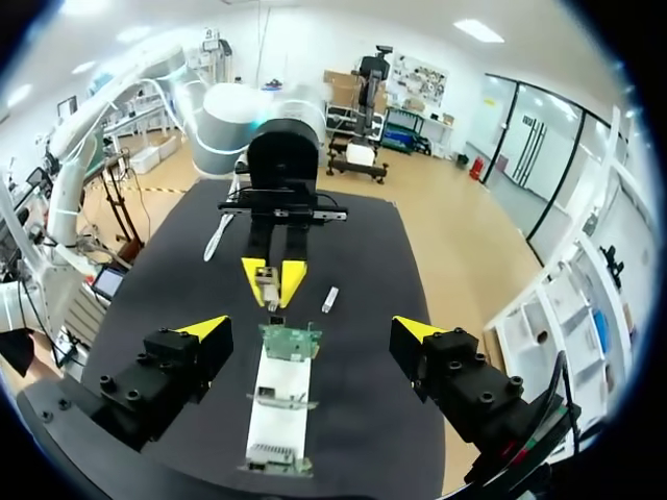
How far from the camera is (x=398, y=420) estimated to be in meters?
0.25

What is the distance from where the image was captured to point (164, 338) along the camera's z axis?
0.208 feet

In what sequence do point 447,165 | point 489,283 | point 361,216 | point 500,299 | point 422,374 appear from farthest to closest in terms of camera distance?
point 447,165 > point 489,283 > point 500,299 > point 361,216 > point 422,374

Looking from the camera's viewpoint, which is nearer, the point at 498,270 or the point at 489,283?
the point at 489,283

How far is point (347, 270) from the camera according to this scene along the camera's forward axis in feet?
1.55

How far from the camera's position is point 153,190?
1847 millimetres

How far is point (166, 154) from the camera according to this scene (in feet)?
7.74

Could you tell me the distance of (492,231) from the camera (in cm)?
210.3

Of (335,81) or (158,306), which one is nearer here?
(158,306)

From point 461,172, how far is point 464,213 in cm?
176.3

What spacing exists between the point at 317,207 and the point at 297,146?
67mm

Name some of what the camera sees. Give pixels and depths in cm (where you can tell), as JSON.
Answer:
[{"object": "held module", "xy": [270, 282], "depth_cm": 17.0}, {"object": "stand", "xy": [273, 436]}]

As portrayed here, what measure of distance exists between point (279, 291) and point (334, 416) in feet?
0.79

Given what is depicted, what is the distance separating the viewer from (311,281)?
0.44 metres

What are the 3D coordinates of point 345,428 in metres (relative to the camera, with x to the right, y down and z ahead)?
(0.040, 0.280, 0.241)

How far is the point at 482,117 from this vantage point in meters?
3.16

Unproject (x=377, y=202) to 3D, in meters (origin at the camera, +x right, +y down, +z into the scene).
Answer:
(0.190, -0.130, 0.688)

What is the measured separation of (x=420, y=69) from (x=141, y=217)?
16.175ft
